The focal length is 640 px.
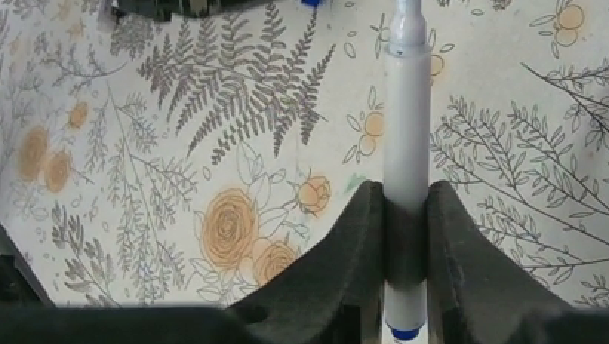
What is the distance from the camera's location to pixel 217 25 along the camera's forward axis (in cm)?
36.7

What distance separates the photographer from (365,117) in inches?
11.20

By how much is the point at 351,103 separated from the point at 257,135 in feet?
0.198

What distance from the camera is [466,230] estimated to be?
10.7 centimetres

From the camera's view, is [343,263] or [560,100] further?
[560,100]

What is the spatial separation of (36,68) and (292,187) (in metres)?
0.285

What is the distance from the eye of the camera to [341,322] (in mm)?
76

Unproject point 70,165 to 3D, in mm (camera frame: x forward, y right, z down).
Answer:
(443, -148, -6)

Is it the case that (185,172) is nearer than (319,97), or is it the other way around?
(319,97)

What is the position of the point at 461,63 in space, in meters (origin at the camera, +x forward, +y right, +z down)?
(0.255, 0.064, -0.045)

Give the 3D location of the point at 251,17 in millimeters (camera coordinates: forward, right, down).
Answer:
(349, -28, -84)

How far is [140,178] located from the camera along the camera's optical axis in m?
0.390

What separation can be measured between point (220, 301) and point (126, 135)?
0.133m

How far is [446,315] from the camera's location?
0.076 m

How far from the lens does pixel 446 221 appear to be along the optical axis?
111mm

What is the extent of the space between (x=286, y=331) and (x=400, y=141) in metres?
0.058

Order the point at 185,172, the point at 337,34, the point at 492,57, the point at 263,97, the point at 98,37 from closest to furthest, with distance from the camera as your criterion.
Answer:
1. the point at 492,57
2. the point at 337,34
3. the point at 263,97
4. the point at 185,172
5. the point at 98,37

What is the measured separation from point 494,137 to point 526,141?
1.4cm

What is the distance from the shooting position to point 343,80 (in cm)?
29.6

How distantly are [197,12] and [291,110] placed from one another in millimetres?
89

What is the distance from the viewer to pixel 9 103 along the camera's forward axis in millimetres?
520

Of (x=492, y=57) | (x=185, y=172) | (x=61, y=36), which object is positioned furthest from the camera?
(x=61, y=36)

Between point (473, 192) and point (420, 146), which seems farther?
point (473, 192)
